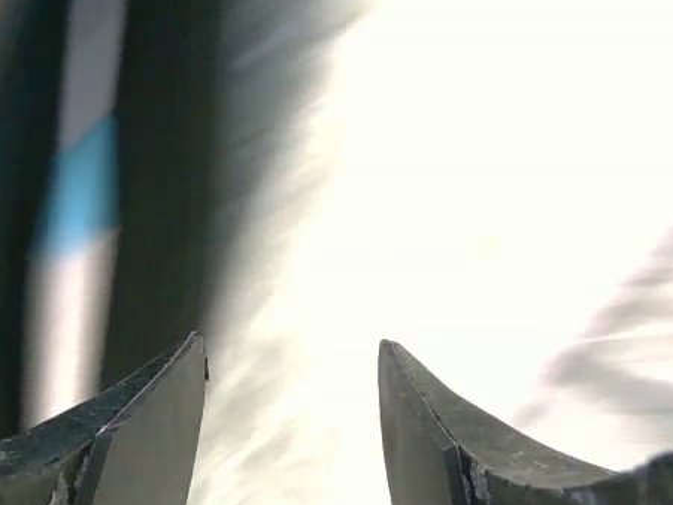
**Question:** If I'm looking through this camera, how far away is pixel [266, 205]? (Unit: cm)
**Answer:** approximately 24.3 cm

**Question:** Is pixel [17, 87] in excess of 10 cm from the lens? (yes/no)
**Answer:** yes

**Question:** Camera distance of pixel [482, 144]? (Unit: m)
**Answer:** approximately 0.195 m

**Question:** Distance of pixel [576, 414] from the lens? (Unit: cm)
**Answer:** approximately 18.9 cm

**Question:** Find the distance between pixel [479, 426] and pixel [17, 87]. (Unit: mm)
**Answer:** approximately 201 mm

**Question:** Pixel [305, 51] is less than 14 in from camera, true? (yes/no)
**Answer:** yes

